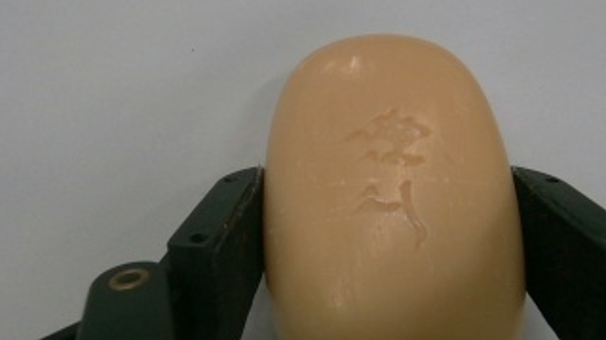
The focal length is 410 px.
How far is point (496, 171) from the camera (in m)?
0.086
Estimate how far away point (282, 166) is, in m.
0.087
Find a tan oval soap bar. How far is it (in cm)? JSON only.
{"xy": [396, 255], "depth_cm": 7.5}
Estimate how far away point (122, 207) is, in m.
0.114
